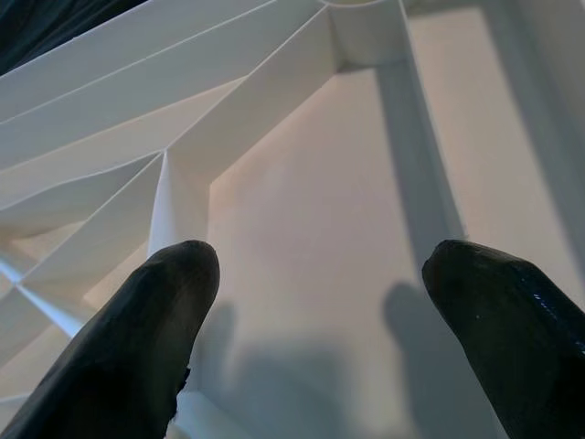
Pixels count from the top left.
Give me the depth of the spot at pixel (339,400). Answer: 126 millimeters
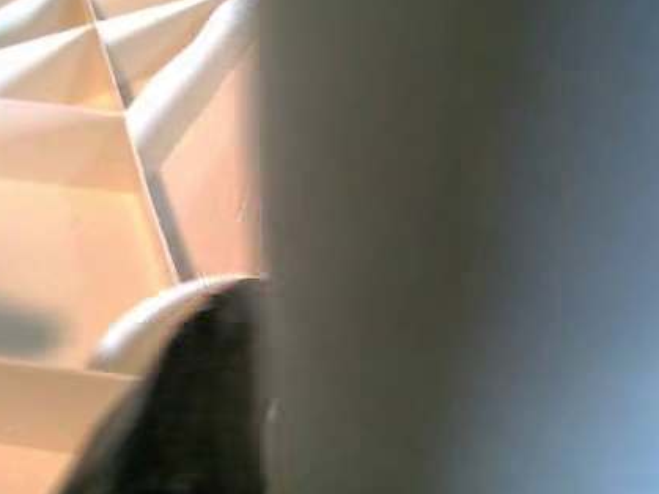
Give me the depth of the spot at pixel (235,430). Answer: 66 millimeters
